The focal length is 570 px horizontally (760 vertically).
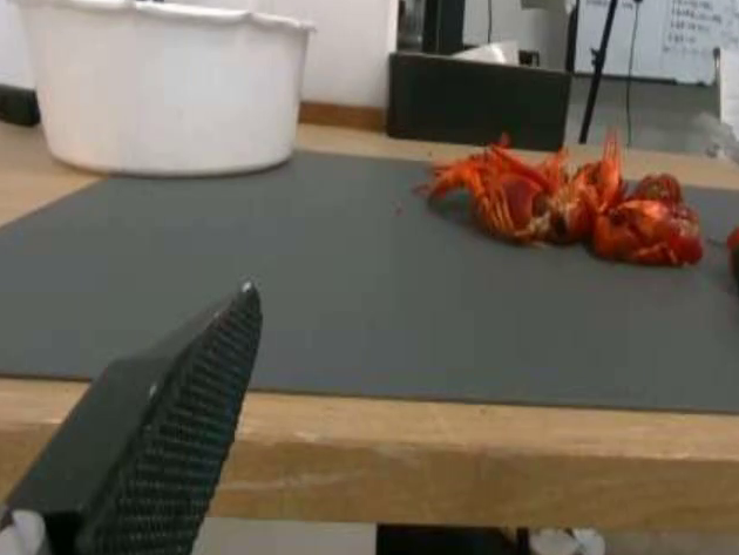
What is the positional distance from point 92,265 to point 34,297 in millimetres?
35

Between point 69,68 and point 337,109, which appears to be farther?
point 337,109

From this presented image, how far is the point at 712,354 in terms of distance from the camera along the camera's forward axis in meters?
0.228

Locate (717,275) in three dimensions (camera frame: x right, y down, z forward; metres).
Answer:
(0.202, 0.000, 0.308)

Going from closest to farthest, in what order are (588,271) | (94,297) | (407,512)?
(407,512) → (94,297) → (588,271)

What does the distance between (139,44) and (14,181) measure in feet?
0.358

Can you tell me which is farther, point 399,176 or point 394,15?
point 394,15

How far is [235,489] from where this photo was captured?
185 mm

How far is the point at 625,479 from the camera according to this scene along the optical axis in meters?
0.175

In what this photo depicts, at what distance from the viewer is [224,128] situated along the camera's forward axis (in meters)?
0.428

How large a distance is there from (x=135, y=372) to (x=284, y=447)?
9.2cm

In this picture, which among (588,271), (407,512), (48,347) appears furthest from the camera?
(588,271)

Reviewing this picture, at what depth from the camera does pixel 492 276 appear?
0.296m

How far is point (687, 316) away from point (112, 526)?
0.853 ft

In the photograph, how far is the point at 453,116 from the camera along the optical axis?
68.4 centimetres

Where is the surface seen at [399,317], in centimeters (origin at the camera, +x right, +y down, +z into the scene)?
(1.4, 1.3, 25.1)

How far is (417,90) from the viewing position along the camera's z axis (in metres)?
0.675

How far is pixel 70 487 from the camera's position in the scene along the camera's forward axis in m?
0.077

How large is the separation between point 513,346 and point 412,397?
5.4cm

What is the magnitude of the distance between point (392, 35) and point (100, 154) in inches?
16.84

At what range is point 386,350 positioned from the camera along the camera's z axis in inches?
8.90

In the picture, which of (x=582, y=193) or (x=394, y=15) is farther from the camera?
(x=394, y=15)

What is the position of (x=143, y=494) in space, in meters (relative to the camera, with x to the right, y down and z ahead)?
(-0.030, 0.022, 0.084)
